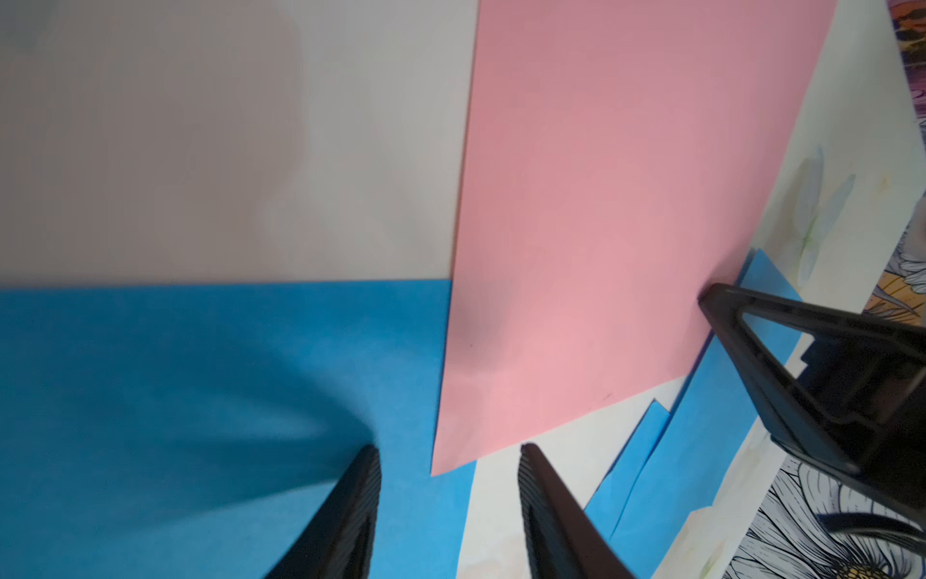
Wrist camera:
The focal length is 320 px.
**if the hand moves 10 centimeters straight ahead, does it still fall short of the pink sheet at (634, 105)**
No.

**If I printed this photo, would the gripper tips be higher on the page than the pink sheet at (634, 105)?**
No.

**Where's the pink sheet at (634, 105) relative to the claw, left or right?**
Right.

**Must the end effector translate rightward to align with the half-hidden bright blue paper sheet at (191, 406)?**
No.

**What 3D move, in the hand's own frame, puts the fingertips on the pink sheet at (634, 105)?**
5.4 centimeters right, 8.8 centimeters up, 4.7 centimeters forward.

